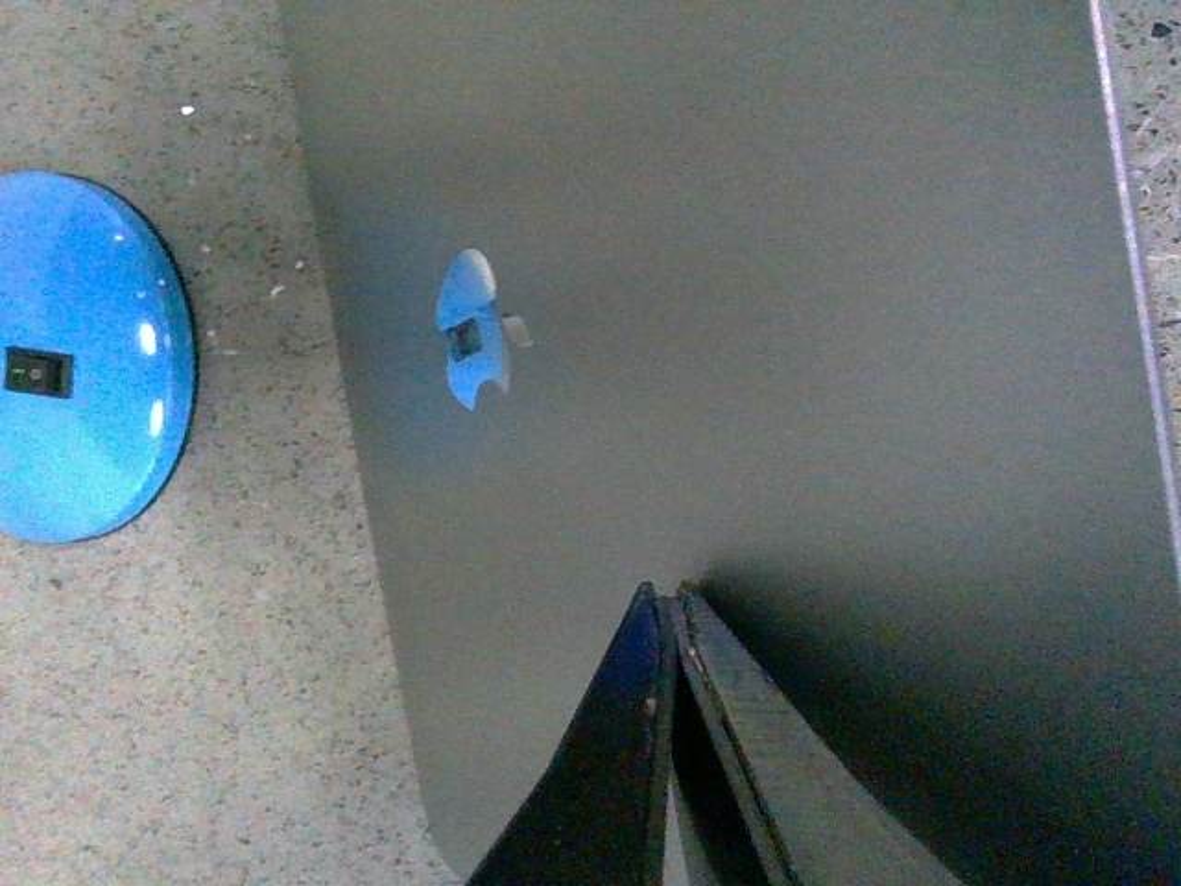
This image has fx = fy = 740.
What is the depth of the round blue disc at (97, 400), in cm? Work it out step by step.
Physical size ≈ 12.6 cm
Opposite edges: (97, 185), (97, 536)
Apparent size = 536 - 185 = 351 px
Distance from the camera = focal length · physical size / apparent size = 740 · 12.6 / 351 = 26.6 cm
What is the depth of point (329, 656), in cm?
25.2
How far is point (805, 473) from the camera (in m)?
0.085
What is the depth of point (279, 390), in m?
0.251
